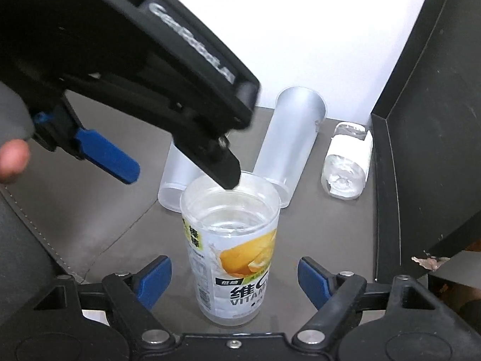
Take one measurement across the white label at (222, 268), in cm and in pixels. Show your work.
Real size ≈ 5.4 cm
Opposite edges: (192, 268), (269, 269)
Size in pixels = √((269 − 192)² + (269 − 268)²) = 77 px
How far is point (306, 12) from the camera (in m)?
0.36
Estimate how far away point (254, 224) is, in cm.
14.9
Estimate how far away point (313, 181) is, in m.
0.36
